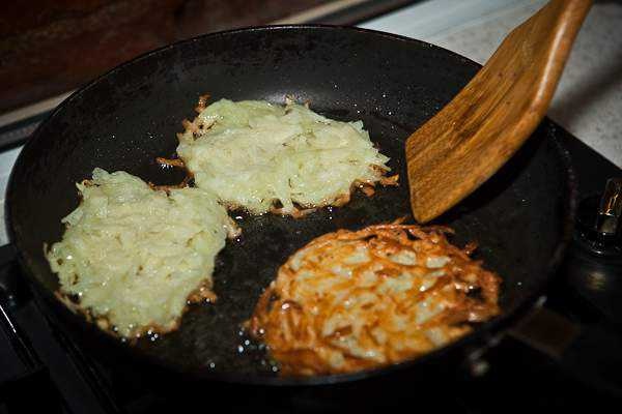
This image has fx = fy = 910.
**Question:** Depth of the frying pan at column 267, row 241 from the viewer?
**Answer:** Looks like 45.2 cm.

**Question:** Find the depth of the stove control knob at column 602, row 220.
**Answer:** Looks like 44.4 cm.

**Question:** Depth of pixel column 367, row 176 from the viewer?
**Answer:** Approximately 47.9 cm.

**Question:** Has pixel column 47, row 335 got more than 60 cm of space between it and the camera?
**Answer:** no

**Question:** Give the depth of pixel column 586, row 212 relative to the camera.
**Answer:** That's 45.9 cm.

